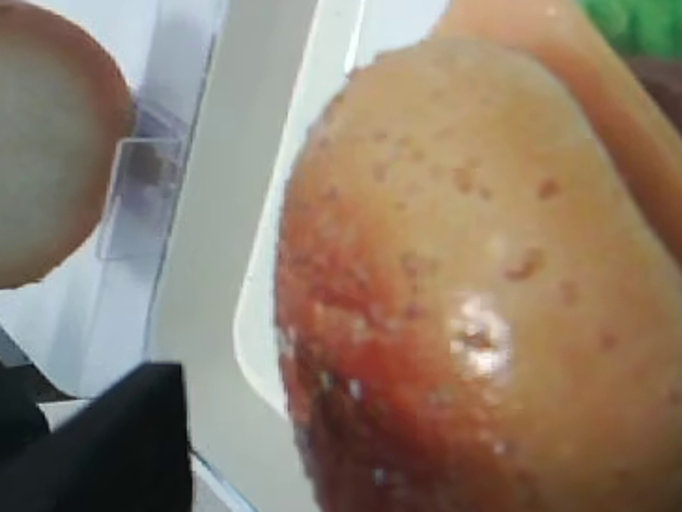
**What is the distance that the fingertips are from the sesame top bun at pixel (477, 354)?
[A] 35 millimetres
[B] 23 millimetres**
A

